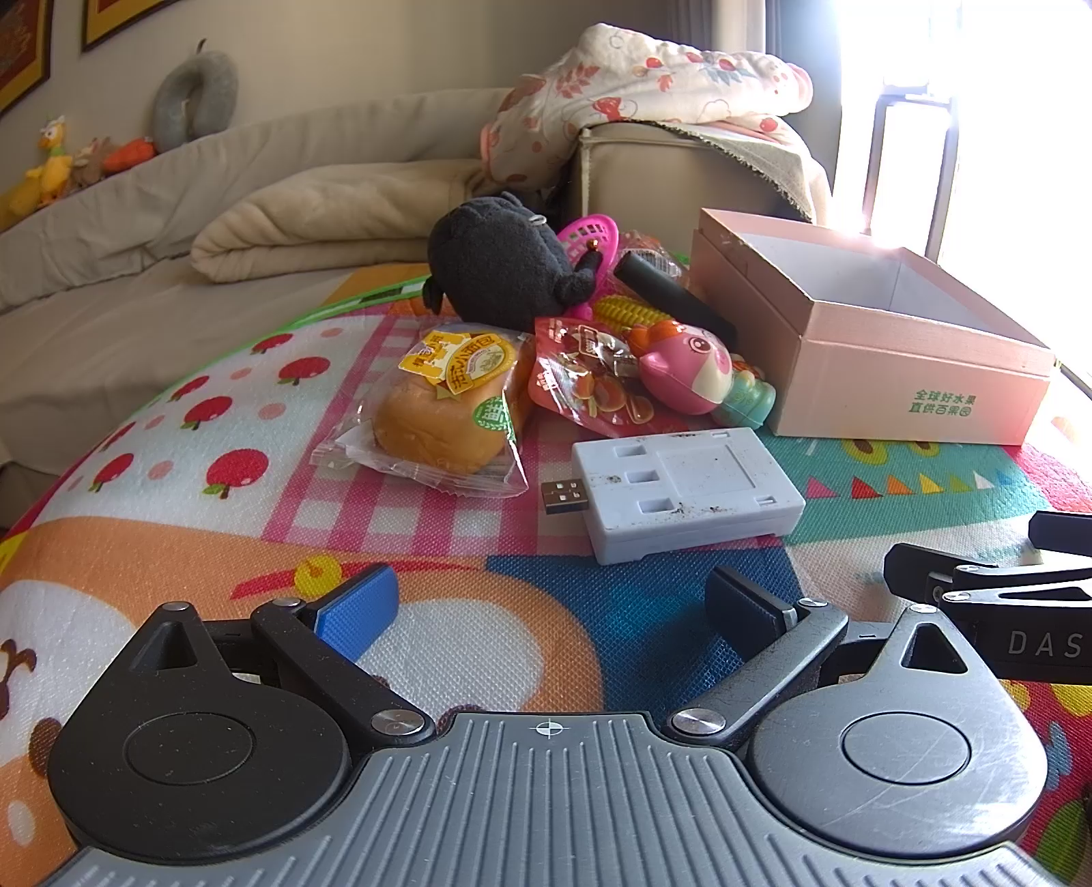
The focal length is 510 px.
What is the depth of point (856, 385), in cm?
20.2
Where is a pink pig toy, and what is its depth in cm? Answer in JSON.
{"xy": [690, 369], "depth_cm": 19.8}
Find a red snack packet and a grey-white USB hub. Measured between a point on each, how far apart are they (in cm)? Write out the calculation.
Red snack packet: pixel (587, 383), depth ≈ 21.0 cm
Grey-white USB hub: pixel (683, 495), depth ≈ 16.7 cm
Gap in the image plane ≈ 5.2 cm
Depth gap = 21.0 - 16.7 = 4.3 cm
Total distance = √(gap in the image plane² + depth gap²) = √(5.2² + 4.3²) = 6.7 cm
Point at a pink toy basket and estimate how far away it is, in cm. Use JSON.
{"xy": [591, 236], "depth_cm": 30.8}
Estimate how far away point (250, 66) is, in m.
0.86
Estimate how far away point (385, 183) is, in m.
0.59
